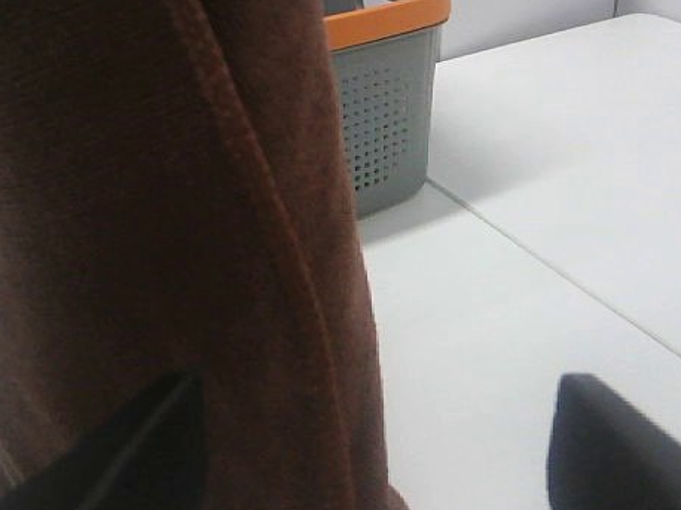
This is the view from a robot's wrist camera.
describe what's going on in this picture a big piece of soft brown fabric fills most of the left side, close to the camera. behind it, a grey basket with an orange rim sits on a white surface with a seam running across it. dark, blurry gripper fingers show at the bottom.
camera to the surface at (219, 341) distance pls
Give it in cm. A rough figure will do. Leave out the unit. 12
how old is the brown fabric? can't tell from the photo
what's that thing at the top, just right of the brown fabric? it's a grey plastic basket with small holes and an orange rim.
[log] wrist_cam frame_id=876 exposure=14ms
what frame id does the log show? the log shows frame id 876.
